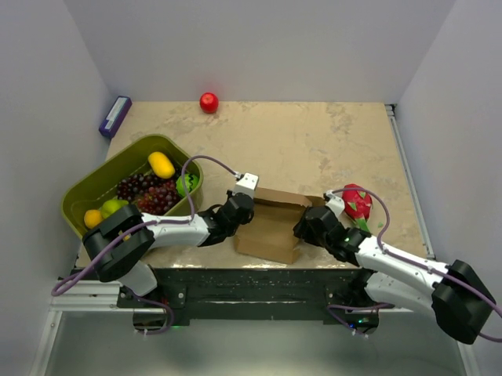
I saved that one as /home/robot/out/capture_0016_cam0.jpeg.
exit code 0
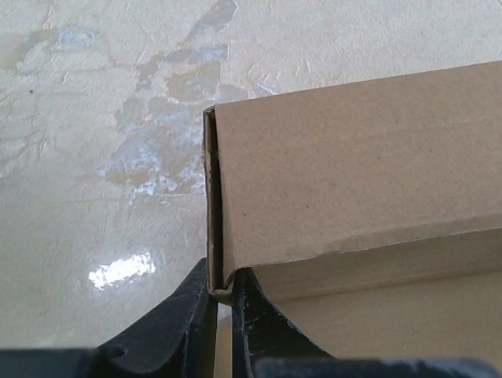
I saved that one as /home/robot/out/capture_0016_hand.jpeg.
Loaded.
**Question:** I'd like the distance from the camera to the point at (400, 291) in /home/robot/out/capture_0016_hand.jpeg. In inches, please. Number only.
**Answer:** 7.4

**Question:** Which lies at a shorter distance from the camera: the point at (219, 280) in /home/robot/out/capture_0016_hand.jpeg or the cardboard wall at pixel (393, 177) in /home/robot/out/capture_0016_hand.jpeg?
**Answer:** cardboard wall at pixel (393, 177) in /home/robot/out/capture_0016_hand.jpeg

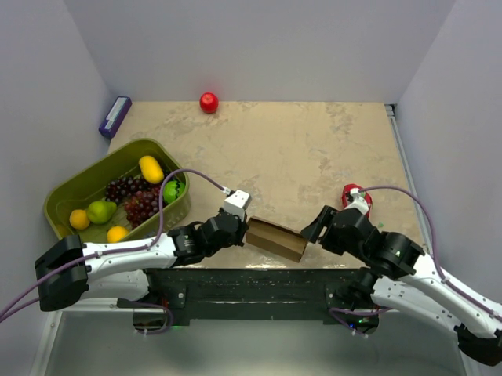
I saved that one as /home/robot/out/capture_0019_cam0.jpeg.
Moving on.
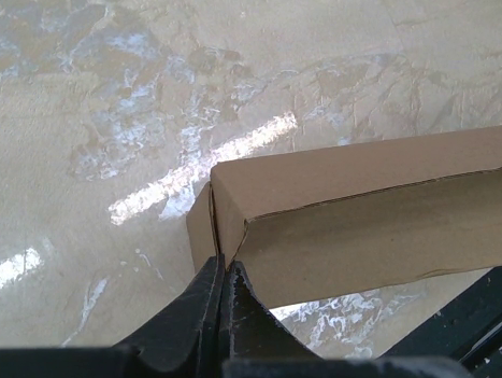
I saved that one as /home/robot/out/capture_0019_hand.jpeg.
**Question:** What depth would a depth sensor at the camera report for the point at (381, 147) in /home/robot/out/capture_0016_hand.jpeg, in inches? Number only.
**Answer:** 4.1

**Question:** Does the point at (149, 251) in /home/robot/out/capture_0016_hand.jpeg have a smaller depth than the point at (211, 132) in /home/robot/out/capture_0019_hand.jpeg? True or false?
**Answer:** True.

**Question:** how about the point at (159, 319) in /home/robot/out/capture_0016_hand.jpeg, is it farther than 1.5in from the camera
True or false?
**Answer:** True.

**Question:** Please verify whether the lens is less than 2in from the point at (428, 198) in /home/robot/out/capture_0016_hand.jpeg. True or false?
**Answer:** False.

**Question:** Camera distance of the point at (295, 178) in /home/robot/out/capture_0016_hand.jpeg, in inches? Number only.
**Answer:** 4.0

